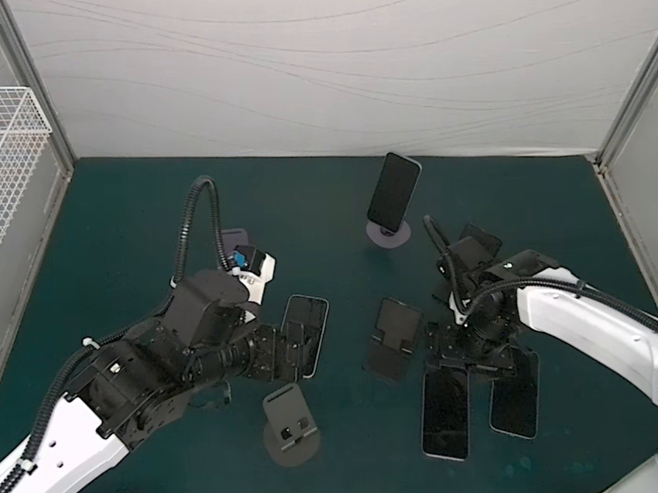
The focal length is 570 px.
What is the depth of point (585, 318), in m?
0.56
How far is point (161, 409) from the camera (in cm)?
48.4
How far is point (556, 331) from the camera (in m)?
0.59
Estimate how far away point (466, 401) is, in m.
0.89
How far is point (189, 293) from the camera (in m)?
0.52
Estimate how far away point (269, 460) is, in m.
0.84
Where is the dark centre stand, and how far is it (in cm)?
(392, 344), 91.5 cm
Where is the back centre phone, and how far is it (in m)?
(396, 183), 1.002 m
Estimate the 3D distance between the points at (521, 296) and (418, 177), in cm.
40.5
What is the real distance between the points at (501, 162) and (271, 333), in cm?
83.9
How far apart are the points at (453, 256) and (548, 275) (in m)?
0.13
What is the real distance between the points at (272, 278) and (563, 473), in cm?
53.8
